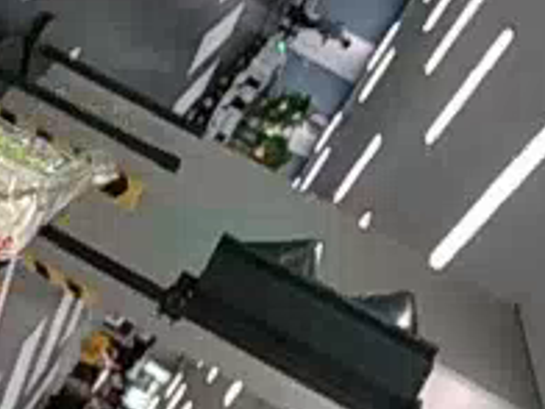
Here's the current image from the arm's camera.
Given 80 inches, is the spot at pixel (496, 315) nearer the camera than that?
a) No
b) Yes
a)
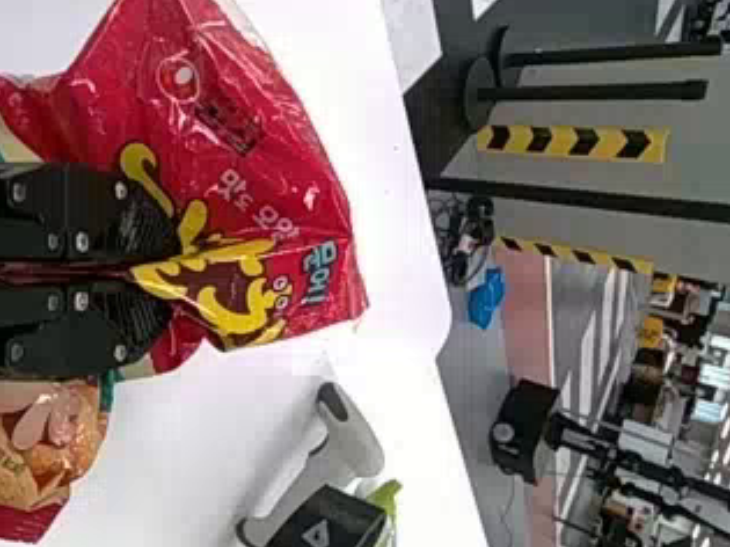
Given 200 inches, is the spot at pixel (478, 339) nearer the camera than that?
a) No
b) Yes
b)
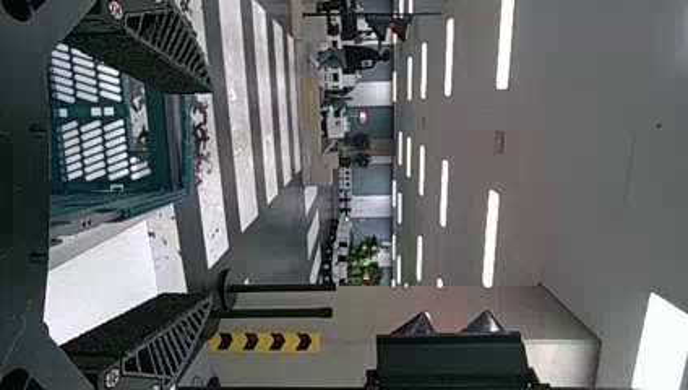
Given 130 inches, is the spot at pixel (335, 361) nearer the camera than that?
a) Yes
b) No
a)
